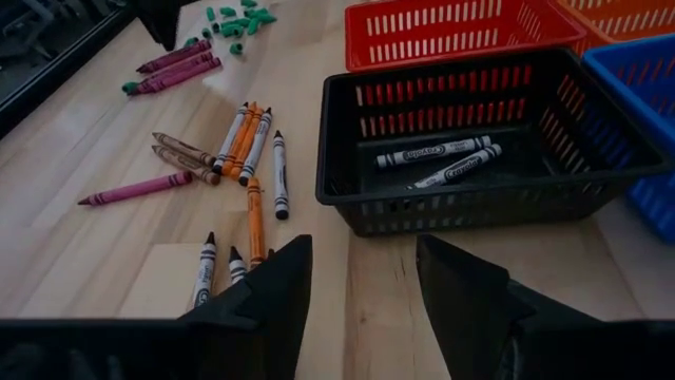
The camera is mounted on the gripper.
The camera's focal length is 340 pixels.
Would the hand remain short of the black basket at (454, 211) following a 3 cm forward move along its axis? Yes.
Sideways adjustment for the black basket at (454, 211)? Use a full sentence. Measured left/right from the fingertips, the black basket at (454, 211) sits 4.9 cm to the right.
